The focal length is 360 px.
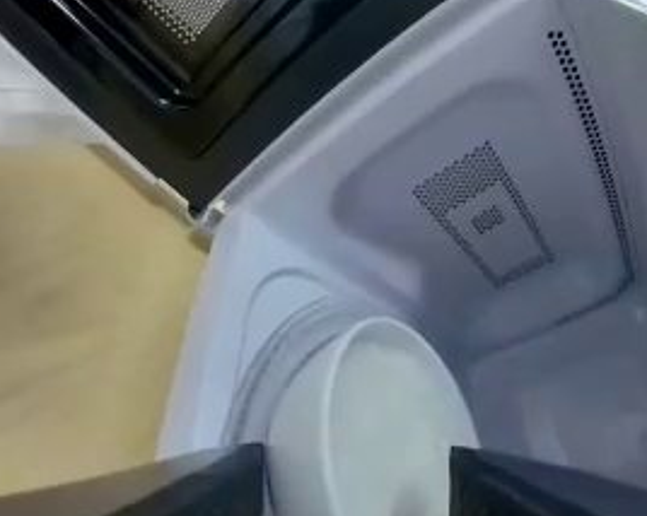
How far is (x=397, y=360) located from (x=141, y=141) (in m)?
0.178

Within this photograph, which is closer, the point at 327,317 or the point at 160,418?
the point at 160,418

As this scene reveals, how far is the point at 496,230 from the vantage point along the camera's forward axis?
0.245 metres

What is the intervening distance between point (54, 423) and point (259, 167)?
0.502ft

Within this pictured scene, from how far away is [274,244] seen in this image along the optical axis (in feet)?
0.674

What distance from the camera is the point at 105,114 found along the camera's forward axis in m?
0.184

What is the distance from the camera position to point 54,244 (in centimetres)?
15.6

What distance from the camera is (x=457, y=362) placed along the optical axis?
0.307 meters

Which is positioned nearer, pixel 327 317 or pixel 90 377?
pixel 90 377

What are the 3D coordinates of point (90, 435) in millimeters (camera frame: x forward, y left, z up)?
(129, 97, -72)

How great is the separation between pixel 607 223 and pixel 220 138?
245mm

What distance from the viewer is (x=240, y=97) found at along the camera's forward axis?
172 mm

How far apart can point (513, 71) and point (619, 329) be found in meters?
0.246

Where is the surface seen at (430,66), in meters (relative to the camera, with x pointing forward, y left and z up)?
(0.142, -0.044, 0.082)

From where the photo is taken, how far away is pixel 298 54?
15.5 cm

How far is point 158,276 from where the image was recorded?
7.59 inches

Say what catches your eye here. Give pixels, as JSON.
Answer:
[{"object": "white bowl", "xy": [360, 454]}]
